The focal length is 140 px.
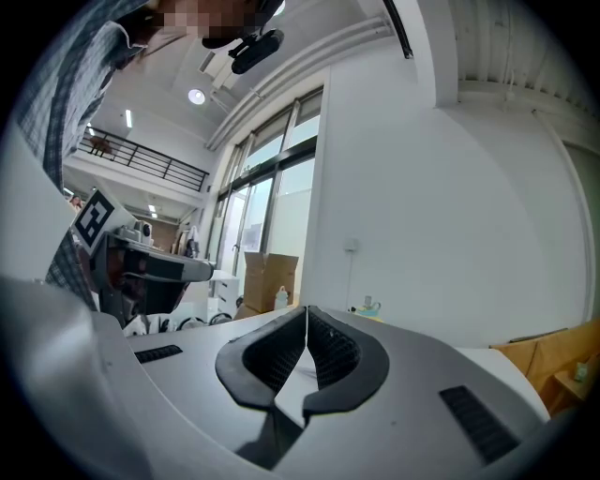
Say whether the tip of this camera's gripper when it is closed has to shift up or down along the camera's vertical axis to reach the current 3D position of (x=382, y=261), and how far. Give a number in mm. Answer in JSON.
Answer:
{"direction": "down", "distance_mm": 84}

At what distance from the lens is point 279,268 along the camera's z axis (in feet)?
3.430

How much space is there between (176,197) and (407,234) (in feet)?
18.174

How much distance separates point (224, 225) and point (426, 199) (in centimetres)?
338.0

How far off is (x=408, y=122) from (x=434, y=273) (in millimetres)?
1112

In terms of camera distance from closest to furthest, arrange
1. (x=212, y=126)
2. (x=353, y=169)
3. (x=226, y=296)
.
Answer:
(x=353, y=169), (x=226, y=296), (x=212, y=126)

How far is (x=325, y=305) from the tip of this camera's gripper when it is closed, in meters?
0.940

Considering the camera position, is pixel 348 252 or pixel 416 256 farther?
pixel 348 252

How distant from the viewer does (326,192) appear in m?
1.118

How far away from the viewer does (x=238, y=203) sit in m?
2.939

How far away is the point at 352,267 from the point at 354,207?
412 millimetres

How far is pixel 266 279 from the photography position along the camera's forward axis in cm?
95.0

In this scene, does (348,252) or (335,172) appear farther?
(335,172)

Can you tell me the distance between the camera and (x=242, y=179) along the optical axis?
2775mm

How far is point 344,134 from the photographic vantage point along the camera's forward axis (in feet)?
3.668

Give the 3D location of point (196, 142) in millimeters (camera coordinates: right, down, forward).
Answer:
(-4028, -3543, 3931)

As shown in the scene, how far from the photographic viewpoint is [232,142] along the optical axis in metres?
4.012

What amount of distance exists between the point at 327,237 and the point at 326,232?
0.044 metres

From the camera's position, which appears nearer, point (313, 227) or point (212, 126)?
point (313, 227)

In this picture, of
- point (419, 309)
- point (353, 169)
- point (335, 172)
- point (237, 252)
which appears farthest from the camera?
point (237, 252)

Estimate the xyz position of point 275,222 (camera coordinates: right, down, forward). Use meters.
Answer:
(-0.418, -0.218, 1.985)

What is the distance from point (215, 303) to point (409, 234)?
2.575 m

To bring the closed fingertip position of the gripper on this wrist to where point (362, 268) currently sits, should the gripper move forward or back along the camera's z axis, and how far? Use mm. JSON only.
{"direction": "forward", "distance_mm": 736}

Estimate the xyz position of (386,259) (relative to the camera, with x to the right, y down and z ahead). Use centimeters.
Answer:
(48.4, 12.6, 76.5)

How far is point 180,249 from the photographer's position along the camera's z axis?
111.93 inches

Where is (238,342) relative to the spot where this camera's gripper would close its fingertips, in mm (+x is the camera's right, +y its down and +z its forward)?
(-25, -3, -51)

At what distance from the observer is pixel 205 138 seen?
3.958 metres
